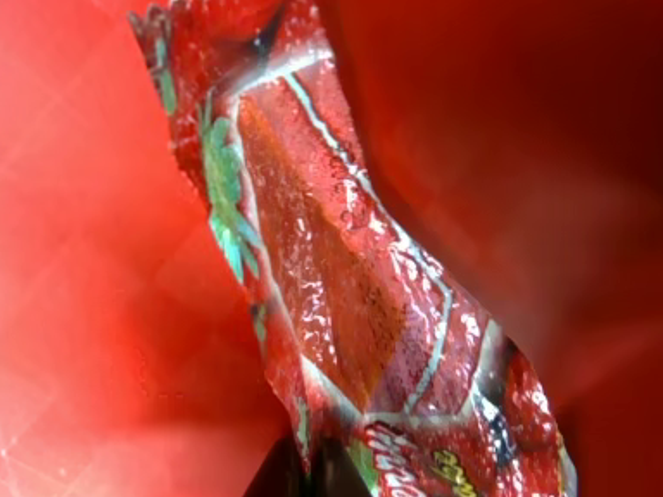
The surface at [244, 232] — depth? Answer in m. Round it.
Estimated at 0.08 metres.
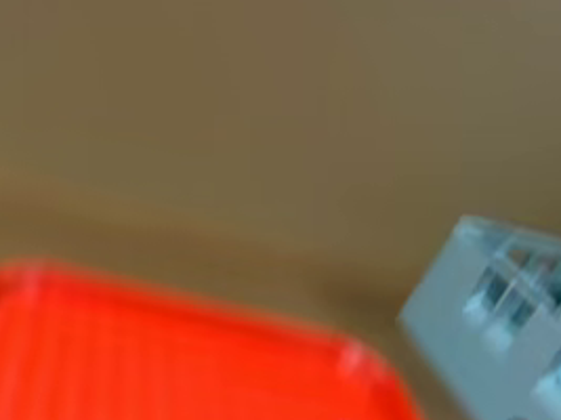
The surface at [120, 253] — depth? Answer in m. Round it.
Estimated at 0.54 metres.
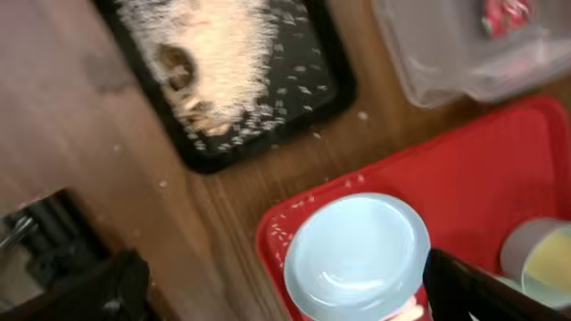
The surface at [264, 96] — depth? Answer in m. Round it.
Estimated at 0.31 metres.
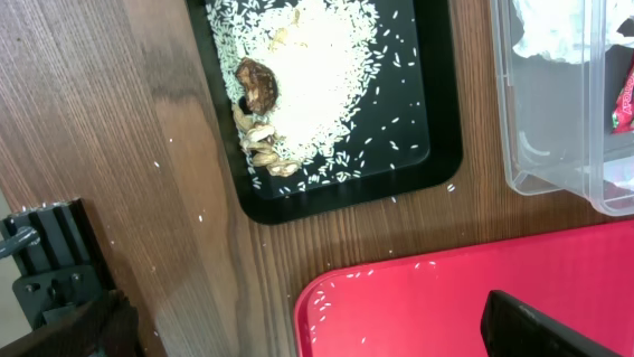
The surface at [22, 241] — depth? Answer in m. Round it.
Estimated at 0.29 metres.
